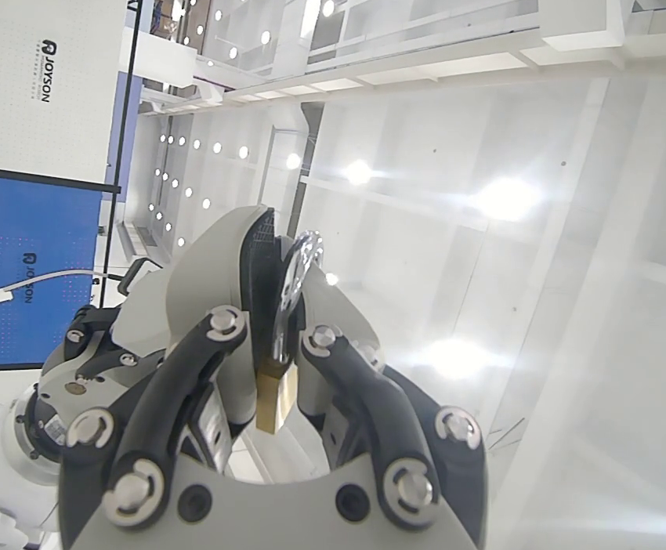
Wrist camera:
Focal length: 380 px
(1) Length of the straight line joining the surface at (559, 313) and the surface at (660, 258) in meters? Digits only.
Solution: 1.58
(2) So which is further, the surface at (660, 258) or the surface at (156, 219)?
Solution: surface at (156, 219)
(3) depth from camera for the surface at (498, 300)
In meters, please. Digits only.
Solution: 7.11
